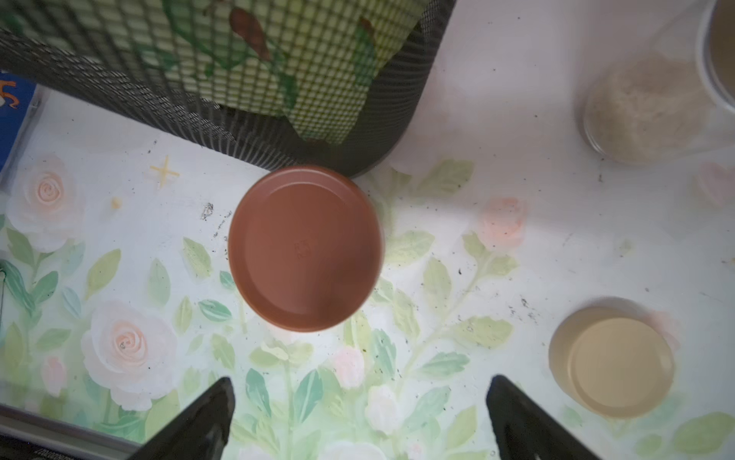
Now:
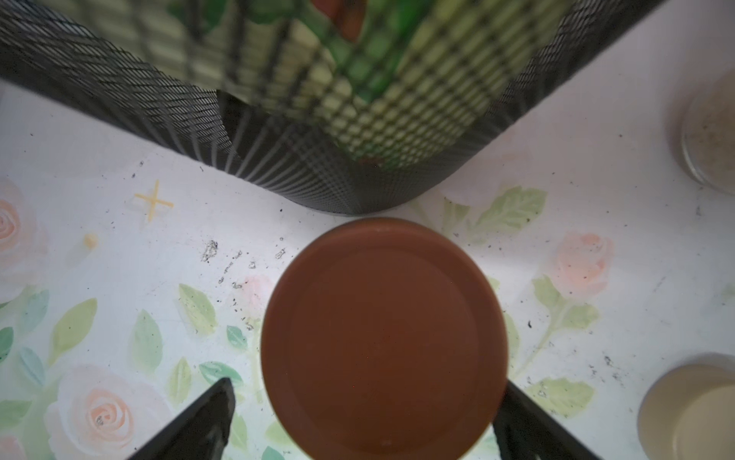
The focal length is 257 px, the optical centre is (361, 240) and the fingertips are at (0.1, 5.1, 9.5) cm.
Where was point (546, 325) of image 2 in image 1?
[473, 272]
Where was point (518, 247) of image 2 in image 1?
[451, 208]
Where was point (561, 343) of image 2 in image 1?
[486, 287]
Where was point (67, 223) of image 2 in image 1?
[98, 189]
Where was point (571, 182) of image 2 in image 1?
[494, 154]
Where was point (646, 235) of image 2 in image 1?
[556, 199]
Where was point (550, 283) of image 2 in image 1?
[477, 238]
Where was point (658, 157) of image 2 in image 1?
[566, 134]
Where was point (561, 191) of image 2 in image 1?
[486, 162]
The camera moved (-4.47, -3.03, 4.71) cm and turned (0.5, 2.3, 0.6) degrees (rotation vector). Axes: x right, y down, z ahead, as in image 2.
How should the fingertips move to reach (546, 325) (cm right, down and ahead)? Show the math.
Same point in image 1: (473, 272)
Lens distortion: small
Without the rotation = (473, 272) rotated by (-0.5, -2.3, -0.6) degrees = (461, 273)
Disparity in x = 461 − 546 = -85 px
Pixels from centre = 461 − 361 = 100 px
Depth = (focal length × move right − pixels from centre × move ahead) ÷ disparity = (257 × (-4.47) − 100 × 4.71) ÷ (-85) = (-1148.79 − 471) ÷ (-85) = -1619.79 ÷ (-85) = 19.1 cm
Right of the camera ≈ 13.8 cm
Down from the camera ≈ 5.9 cm
From the fingertips = (right, down, depth) − fingertips = (13.8, 5.9, 19.1) − (0.1, 5.1, 9.5) = (13.7, 0.8, 9.6) cm
If I closed now, would that point be between the fingertips? no
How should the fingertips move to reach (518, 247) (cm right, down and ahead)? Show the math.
Same point in image 1: (451, 208)
Lens distortion: small
Without the rotation = (451, 208) rotated by (-0.5, -2.3, -0.6) degrees = (439, 210)
Disparity in x = 439 − 518 = -79 px
Pixels from centre = 439 − 361 = 78 px
Depth = (focal length × move right − pixels from centre × move ahead) ÷ disparity = (257 × (-4.47) − 78 × 4.71) ÷ (-79) = (-1148.79 − 367.38) ÷ (-79) = -1516.17 ÷ (-79) = 19.2 cm
Right of the camera = (x − centre x) × depth ÷ focal length = (518 − 361) × 19.2 ÷ 257 = 11.7 cm
Down from the camera = (y − centre y) × depth ÷ focal length = (247 − 240) × 19.2 ÷ 257 = 0.5 cm
From the fingertips = (right, down, depth) − fingertips = (11.7, 0.5, 19.2) − (0.1, 5.1, 9.5) = (11.6, -4.6, 9.7) cm
If I closed now, would that point be between the fingertips? no
